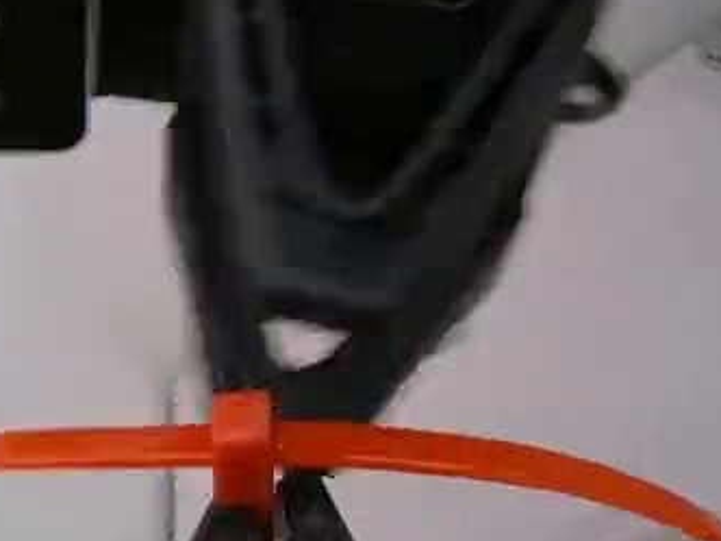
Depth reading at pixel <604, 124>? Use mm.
917
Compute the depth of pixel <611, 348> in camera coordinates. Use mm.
671
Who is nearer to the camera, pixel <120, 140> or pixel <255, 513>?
pixel <255, 513>
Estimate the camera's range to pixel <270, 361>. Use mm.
109
